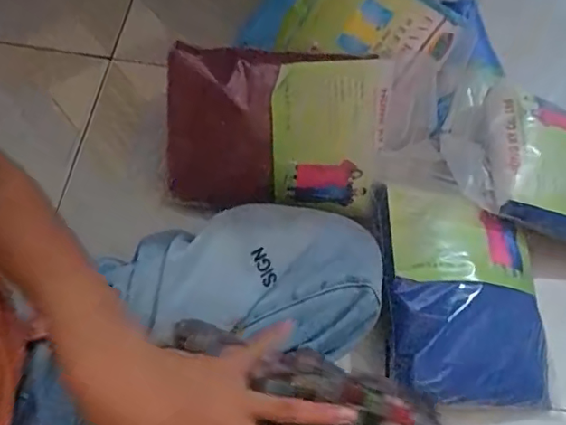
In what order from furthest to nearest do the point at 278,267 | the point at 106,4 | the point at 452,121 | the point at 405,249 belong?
the point at 106,4 > the point at 452,121 > the point at 405,249 > the point at 278,267

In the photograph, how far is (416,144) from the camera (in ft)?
1.934

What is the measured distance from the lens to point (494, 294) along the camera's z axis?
0.539m

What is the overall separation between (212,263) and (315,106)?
20.7 cm

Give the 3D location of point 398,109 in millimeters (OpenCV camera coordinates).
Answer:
(129, -115, 585)

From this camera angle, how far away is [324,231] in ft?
1.711

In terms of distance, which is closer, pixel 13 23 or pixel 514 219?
pixel 514 219

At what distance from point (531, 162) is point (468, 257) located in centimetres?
14.0

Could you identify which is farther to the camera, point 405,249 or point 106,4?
point 106,4

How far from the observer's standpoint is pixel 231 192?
607 mm

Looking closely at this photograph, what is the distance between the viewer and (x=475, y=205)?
1.883 feet

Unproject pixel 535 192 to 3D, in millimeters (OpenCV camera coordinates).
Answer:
(280, -23, 579)

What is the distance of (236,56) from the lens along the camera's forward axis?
565 mm

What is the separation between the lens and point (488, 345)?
20.39 inches

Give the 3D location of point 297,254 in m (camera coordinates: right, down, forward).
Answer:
(0.013, 0.040, 0.496)

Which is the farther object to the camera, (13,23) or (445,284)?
(13,23)

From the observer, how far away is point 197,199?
0.620 meters

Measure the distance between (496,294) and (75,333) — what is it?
0.422m

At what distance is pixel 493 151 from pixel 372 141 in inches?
5.49

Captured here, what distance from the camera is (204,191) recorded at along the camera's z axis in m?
0.615

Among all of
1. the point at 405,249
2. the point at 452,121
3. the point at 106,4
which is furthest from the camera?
the point at 106,4

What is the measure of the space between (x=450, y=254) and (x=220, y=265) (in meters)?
0.244

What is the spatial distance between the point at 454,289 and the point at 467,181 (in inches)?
5.00
